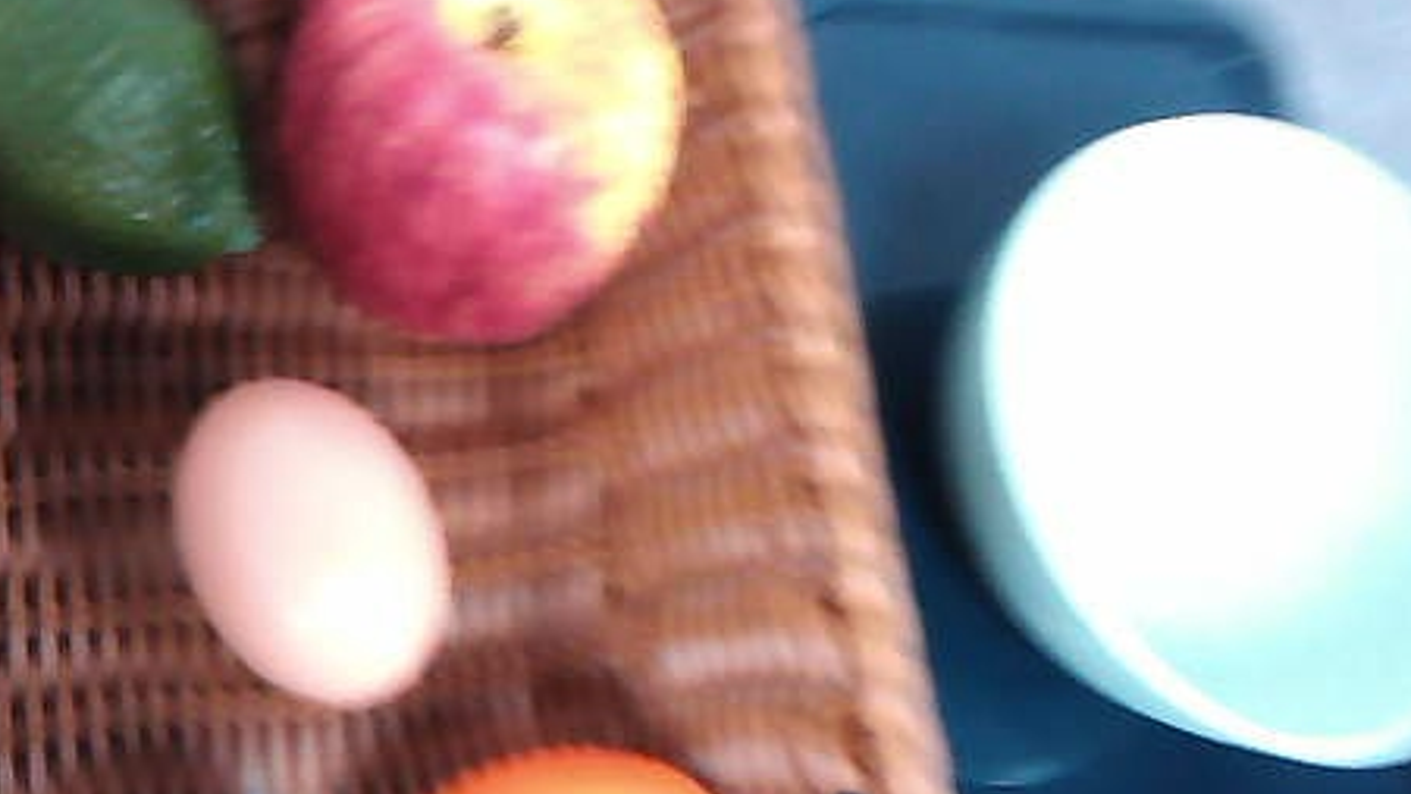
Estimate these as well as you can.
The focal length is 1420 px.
Operator: Estimate the egg's real width, not how big it looks in the image. (in cm) No need to be exact. Answer in a sentence.
Robot: Side to side, the width of the egg is about 4 centimeters.
Operator: What's the straight distance from the egg at column 311, row 541 over to the red-yellow apple at column 484, row 76 (cm)? No need to be exact. Answer in a sentence.
Robot: The egg at column 311, row 541 and the red-yellow apple at column 484, row 76 sit about 8 centimeters from each other.
